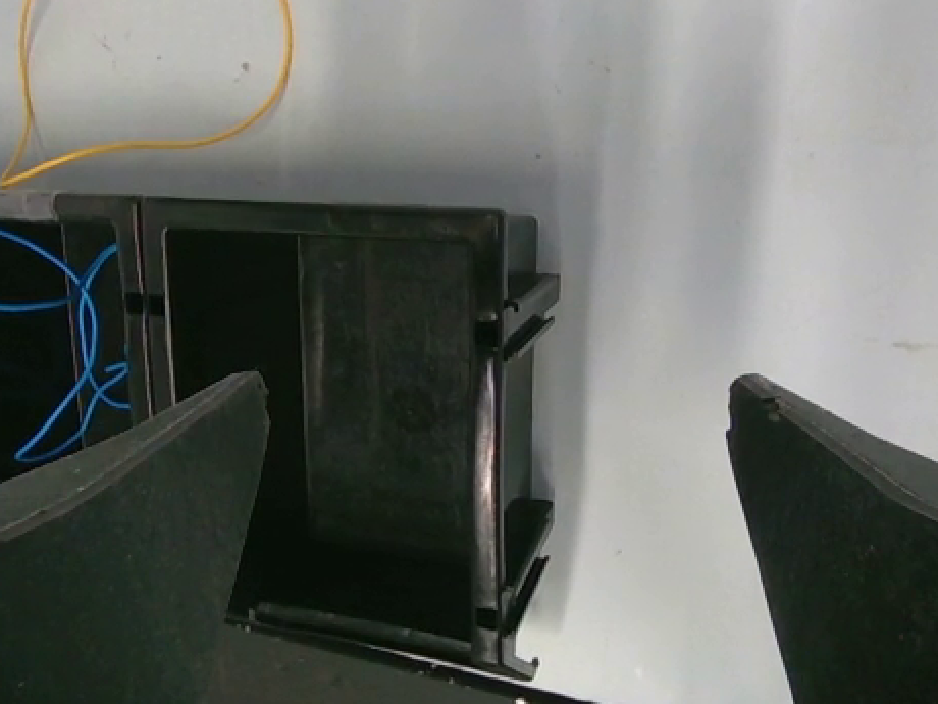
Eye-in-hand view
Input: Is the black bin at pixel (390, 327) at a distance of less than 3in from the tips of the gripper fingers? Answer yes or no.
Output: no
